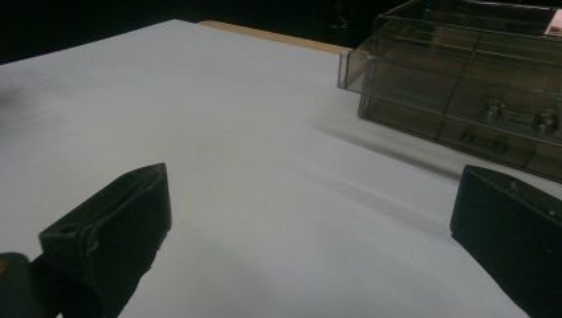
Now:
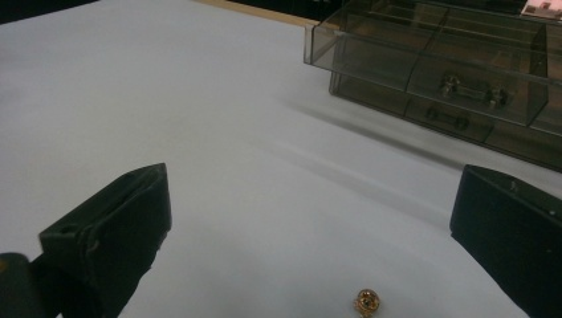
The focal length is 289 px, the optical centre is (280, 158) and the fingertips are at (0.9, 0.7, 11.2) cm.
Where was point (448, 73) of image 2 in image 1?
[491, 97]
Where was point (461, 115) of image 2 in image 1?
[500, 139]
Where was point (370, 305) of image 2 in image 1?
out of view
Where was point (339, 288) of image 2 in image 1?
out of view
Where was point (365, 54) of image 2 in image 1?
[395, 78]
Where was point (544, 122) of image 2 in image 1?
out of view
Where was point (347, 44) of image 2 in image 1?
[378, 68]
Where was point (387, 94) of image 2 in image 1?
[418, 117]
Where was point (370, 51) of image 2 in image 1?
[400, 74]
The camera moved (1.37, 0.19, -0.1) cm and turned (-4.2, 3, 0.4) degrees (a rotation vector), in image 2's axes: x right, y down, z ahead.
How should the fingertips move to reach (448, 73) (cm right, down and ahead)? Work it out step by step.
Same point in image 1: (491, 97)
Lens distortion: small
Corrected for the turn = (491, 97) rotated by (4.2, -3, -0.4) degrees = (472, 76)
Parallax in x = 472 - 448 = 24 px
Pixels from centre = 472 - 280 = 192 px
Depth = (focal length * move right - pixels from centre * move ahead) / parallax = (289 * 1.37 - 192 * (-0.1)) / 24 = (395.93 - (-19.2)) / 24 = 415.13 / 24 = 17.3 cm
Right of the camera: about 10.2 cm
Down from the camera: about -5.2 cm
From the fingertips = (right, down, depth) - fingertips = (10.2, -5.2, 17.3) - (0.9, 0.7, 11.2) = (9.3, -5.9, 6.1) cm
Between the fingers? no
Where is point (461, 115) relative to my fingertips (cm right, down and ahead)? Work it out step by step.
Same point in image 1: (500, 139)
Lens distortion: small
Corrected for the turn = (500, 139) rotated by (4.2, -3, -0.4) degrees = (478, 117)
Parallax in x = 478 - 461 = 17 px
Pixels from centre = 478 - 280 = 198 px
Depth = (focal length * move right - pixels from centre * move ahead) / parallax = (289 * 1.37 - 198 * (-0.1)) / 17 = (395.93 - (-19.8)) / 17 = 415.73 / 17 = 24.5 cm
Right of the camera: about 15.5 cm
Down from the camera: about -3.7 cm
From the fingertips = (right, down, depth) - fingertips = (15.5, -3.7, 24.5) - (0.9, 0.7, 11.2) = (14.6, -4.4, 13.3) cm
Between the fingers? no
